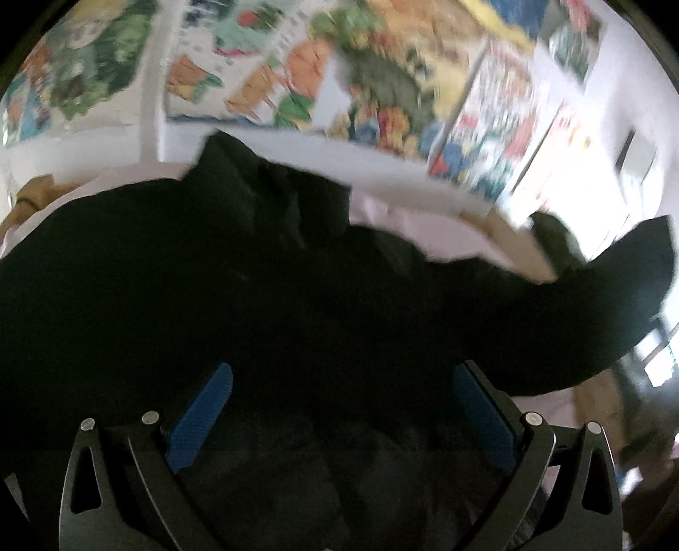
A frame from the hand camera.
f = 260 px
Measured from the camera, is pixel column 334, row 141 farther than pixel column 293, row 340? Answer in JSON.
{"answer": true}
is the pale pink sheet at column 391, row 221 further away than 40 in from cam
Answer in JSON.
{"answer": false}
Pixel column 279, row 98 is how far from the camera? Report lengths in inches. A rough figure will do. Answer in JSON.
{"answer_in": 13}
